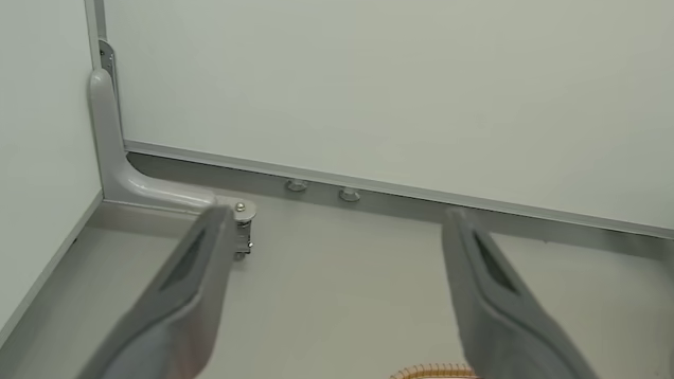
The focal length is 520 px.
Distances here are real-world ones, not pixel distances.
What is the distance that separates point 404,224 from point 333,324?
0.850 ft

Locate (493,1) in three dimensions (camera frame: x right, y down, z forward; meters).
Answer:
(0.198, -0.238, 0.660)

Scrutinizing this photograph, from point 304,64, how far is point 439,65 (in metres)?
0.184

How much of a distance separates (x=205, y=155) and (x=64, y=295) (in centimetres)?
28.7

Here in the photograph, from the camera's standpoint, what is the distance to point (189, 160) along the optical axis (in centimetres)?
81.2

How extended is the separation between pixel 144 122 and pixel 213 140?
106mm

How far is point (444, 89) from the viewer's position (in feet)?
2.395

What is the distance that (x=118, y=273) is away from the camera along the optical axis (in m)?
0.686

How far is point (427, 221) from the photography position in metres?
0.890

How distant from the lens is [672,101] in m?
0.729

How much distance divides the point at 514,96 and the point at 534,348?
71.1 centimetres

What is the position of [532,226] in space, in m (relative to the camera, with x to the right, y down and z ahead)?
(0.350, 0.065, 0.933)

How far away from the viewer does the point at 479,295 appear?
86 mm

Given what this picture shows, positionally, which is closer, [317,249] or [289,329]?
[289,329]

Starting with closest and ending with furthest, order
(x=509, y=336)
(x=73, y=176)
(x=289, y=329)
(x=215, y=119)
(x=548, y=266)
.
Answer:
(x=509, y=336) → (x=73, y=176) → (x=289, y=329) → (x=215, y=119) → (x=548, y=266)

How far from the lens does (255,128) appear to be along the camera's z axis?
773mm

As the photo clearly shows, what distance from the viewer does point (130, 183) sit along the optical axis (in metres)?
0.677

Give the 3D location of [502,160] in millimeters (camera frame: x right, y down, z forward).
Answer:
(252, -44, 793)

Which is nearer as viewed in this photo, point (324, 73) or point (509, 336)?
point (509, 336)

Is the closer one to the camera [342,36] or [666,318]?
[342,36]

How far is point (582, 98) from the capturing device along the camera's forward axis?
733mm

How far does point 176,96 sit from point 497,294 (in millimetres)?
726

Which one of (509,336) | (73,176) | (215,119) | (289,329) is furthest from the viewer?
(215,119)
